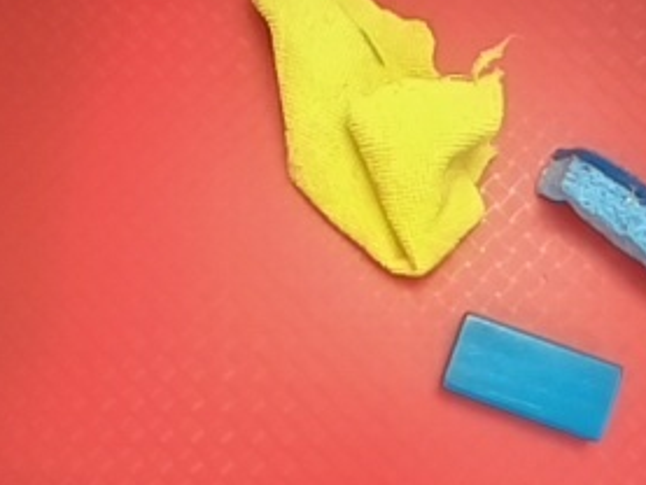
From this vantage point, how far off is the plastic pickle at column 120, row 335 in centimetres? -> No plastic pickle in this image.
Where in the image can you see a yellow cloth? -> column 369, row 127
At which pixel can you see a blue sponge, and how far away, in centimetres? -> column 633, row 222, 26.8 cm
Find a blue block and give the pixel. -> column 528, row 376
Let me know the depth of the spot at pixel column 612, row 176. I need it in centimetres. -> 27.2
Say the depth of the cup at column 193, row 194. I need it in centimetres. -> No cup in view.
